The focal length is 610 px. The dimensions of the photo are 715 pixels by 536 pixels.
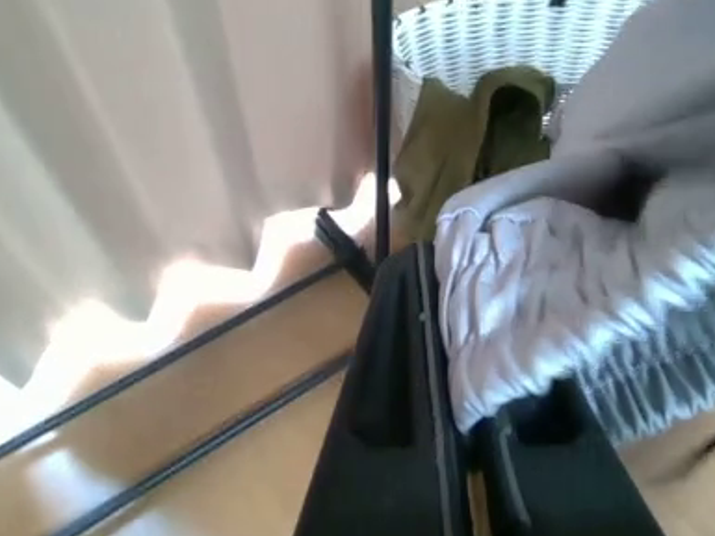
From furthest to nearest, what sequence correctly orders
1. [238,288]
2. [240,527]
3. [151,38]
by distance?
[238,288]
[240,527]
[151,38]

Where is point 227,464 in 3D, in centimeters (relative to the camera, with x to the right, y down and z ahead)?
(-18.5, 28.1, 87.5)

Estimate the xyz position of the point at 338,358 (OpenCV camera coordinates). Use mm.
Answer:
(-30, 144, 969)

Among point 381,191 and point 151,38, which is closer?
point 151,38

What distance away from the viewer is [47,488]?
2.831ft

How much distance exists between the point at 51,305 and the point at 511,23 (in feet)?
2.457

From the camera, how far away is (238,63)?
2.667 ft

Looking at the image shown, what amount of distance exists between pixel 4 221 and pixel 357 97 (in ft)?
1.676

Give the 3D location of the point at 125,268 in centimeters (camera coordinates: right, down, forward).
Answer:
(-33.9, 0.0, 91.7)

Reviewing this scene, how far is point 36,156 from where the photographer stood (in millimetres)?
721

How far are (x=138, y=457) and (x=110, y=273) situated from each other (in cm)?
26.7

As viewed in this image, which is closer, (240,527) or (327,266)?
(240,527)

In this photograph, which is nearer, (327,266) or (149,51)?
(149,51)

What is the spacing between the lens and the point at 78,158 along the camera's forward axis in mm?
764

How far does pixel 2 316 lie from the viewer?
33.70 inches

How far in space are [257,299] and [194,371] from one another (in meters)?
0.158

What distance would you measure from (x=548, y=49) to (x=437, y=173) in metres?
0.320

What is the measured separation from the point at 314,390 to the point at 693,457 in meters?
0.565

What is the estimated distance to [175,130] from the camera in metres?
0.807

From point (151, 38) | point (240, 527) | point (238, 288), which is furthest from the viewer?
point (238, 288)

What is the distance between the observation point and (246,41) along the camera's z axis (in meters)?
0.795

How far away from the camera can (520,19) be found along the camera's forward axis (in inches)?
30.75

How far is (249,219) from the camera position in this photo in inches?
39.20
